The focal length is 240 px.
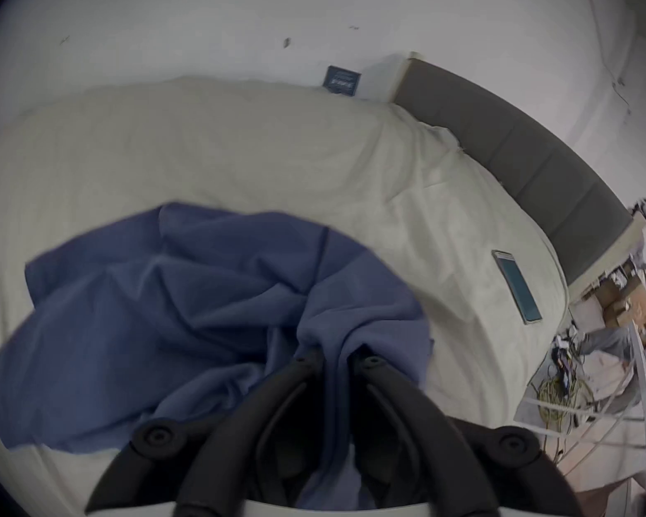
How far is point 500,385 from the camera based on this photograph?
0.666 feet

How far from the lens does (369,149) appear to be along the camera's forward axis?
1.554ft

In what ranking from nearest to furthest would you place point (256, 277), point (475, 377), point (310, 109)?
point (256, 277) → point (475, 377) → point (310, 109)

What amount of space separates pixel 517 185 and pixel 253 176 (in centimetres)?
76.5

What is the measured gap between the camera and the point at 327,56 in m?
0.79

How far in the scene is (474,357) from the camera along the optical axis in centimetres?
22.3

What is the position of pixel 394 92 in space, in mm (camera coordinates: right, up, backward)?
(348, 837, -954)

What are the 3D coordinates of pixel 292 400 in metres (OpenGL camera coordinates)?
(-0.011, -0.047, -0.069)

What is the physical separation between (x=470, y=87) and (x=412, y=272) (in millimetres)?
869

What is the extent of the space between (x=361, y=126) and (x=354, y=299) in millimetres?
580

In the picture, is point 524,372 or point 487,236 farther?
point 487,236

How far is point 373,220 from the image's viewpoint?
1.055ft

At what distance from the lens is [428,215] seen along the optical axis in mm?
383

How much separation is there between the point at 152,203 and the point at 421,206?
407 millimetres

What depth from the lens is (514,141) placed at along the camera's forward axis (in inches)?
20.70

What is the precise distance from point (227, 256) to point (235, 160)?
19.6cm

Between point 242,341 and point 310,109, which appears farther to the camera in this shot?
point 310,109

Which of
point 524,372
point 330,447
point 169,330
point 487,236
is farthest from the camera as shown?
point 487,236

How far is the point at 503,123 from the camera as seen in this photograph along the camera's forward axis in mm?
544

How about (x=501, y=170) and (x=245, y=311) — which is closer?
(x=245, y=311)

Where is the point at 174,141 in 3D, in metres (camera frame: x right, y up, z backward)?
(-0.247, 0.186, -0.306)

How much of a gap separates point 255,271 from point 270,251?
0.070ft

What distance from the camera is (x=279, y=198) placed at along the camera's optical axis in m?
0.29
